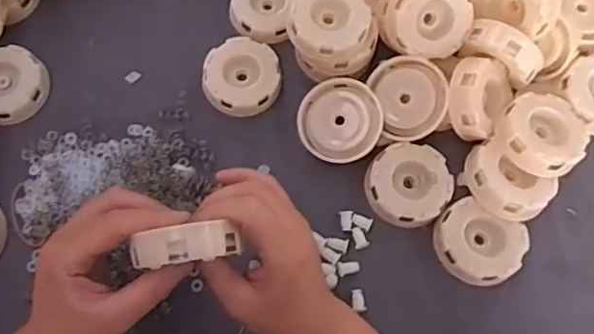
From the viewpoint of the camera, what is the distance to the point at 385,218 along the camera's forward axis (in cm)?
45.7

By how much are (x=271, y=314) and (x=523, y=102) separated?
0.262 m

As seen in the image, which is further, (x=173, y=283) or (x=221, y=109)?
(x=221, y=109)

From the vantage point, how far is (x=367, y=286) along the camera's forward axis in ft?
1.472

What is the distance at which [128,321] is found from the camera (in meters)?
0.322

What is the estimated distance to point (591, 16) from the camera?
1.594ft

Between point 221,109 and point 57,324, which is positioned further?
point 221,109

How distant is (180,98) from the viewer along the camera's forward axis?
481 mm

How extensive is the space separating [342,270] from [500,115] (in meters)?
0.177

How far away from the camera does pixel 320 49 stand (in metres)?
0.444

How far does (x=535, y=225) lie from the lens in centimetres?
46.9

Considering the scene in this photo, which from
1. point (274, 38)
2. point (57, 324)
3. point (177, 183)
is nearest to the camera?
point (57, 324)

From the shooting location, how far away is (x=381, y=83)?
1.556 ft

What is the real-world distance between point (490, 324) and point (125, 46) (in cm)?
37.8

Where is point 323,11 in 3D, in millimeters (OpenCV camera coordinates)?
(22, -126, 456)

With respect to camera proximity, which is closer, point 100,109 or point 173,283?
point 173,283

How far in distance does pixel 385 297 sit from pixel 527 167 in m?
0.146

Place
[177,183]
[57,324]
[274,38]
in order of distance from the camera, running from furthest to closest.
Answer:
[274,38] > [177,183] > [57,324]

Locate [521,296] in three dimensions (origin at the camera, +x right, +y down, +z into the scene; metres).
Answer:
(0.172, 0.100, 0.454)

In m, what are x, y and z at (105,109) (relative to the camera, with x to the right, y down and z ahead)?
(-0.164, -0.049, 0.473)

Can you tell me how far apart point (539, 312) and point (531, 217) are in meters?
0.074

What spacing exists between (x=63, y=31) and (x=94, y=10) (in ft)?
0.113

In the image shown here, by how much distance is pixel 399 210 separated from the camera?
17.84 inches
